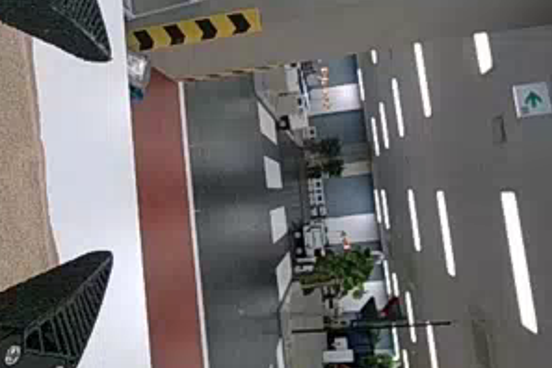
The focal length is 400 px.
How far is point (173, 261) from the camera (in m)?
2.777
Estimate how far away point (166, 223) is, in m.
2.720
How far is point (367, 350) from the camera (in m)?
12.216
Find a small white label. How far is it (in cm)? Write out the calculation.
Location: (534, 105)
Endpoints: (516, 102), (551, 97)
Size in the image = √((551 − 516)² + (102 − 97)²) = 35 px
Actual size ≈ 22.9 cm
Distance = focal length × actual size ÷ size in the image = 400 × 22.9 ÷ 35 = 261.7 cm
